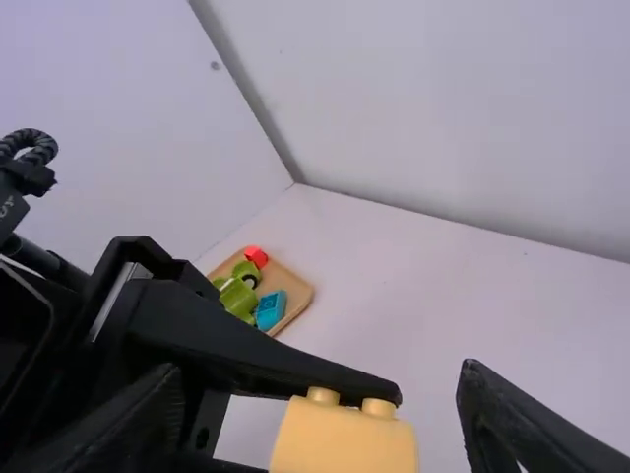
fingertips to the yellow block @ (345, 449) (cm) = 1.6
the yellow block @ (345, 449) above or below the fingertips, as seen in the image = below
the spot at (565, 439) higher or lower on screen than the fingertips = lower
